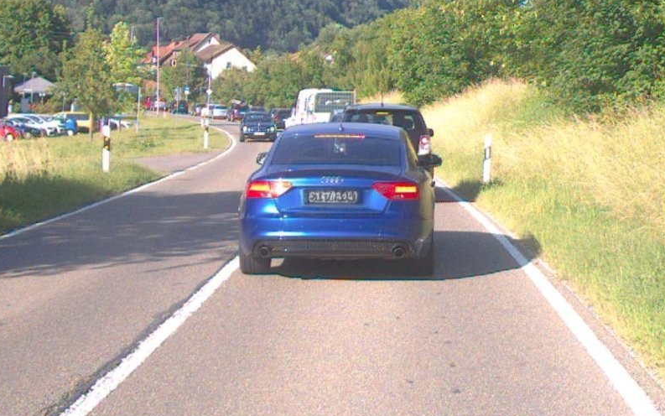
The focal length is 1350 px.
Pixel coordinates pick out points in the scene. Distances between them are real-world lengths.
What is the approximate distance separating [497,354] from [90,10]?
68601 mm

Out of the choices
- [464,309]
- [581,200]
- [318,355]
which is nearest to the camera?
[318,355]

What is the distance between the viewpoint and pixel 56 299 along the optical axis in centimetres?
1126

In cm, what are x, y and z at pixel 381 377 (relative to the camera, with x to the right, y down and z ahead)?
(29, 94, 800)

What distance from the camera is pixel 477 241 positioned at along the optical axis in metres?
16.2

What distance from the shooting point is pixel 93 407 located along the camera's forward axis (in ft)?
24.0

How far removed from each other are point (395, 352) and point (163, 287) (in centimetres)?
384

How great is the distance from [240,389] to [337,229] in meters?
4.16

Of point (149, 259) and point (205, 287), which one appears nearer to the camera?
point (205, 287)

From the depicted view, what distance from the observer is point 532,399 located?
738 cm

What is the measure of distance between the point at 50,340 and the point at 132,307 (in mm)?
1598

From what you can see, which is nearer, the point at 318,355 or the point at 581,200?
the point at 318,355

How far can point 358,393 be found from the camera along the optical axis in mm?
7562

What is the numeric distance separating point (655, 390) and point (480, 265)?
242 inches

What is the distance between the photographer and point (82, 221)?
61.8 ft

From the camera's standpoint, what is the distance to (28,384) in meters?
7.88

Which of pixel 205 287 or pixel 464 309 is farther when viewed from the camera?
pixel 205 287

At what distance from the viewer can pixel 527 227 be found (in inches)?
664

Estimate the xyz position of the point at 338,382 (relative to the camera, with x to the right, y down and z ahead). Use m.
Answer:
(0.04, 0.94, 7.83)

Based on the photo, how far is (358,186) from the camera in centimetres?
1195

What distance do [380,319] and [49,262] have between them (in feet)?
16.6

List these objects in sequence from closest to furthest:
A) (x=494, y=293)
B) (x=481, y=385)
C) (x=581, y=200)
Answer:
(x=481, y=385) < (x=494, y=293) < (x=581, y=200)

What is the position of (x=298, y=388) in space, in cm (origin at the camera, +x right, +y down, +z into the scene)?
(-18, 94, 760)
